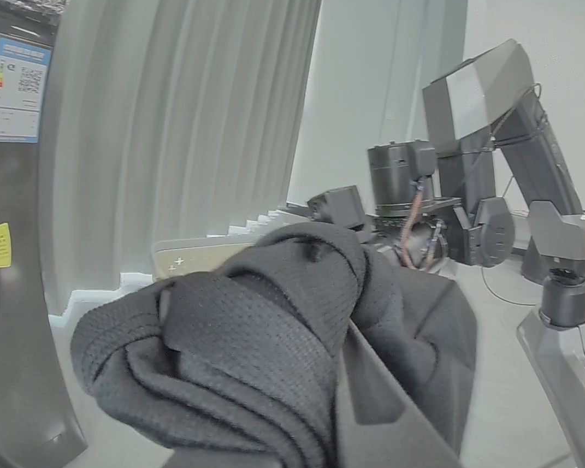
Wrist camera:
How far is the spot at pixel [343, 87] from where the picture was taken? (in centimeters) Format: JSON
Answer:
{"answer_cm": 218.9}
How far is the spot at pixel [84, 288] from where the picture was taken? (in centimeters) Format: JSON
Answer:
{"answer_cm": 89.8}
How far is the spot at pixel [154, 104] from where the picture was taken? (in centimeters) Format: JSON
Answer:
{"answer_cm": 88.9}
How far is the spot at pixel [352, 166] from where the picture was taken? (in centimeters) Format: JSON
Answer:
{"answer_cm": 235.6}
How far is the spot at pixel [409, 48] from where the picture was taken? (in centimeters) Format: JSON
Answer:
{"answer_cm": 197.3}
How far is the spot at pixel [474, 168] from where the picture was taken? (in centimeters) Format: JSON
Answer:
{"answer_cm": 23.6}
